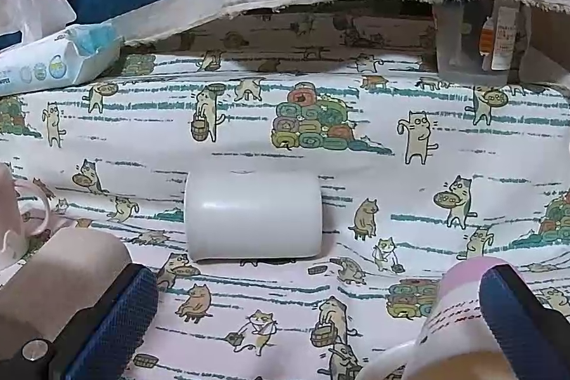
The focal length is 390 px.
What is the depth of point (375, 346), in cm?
23.6
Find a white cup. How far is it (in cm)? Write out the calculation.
Position in the image: (236, 214)
Opposite edges: (184, 216), (321, 212)
Apparent size = √((321 - 184)² + (216 - 212)²) = 137 px
Actual size ≈ 11.0 cm
Depth = focal length · actual size / apparent size = 390 · 11.0 / 137 = 31.3 cm
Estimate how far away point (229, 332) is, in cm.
24.2
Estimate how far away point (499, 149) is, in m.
0.36
